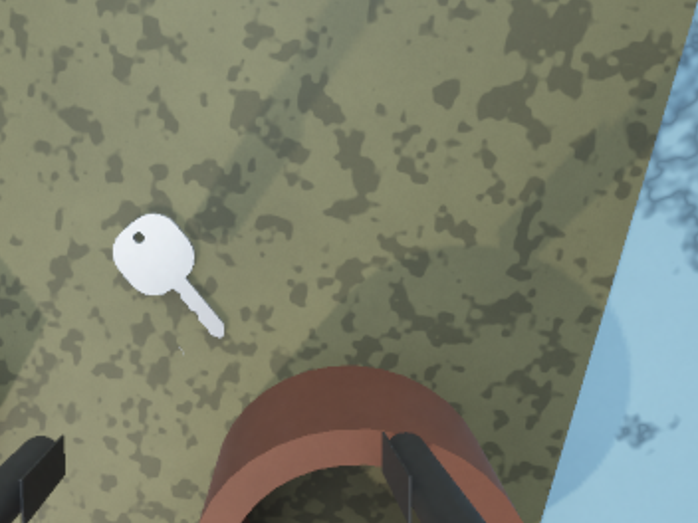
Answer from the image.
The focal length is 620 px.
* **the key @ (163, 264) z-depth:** 198 mm
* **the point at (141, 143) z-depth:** 193 mm
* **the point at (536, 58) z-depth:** 197 mm
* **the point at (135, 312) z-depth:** 203 mm
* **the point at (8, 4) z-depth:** 182 mm
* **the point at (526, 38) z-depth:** 195 mm
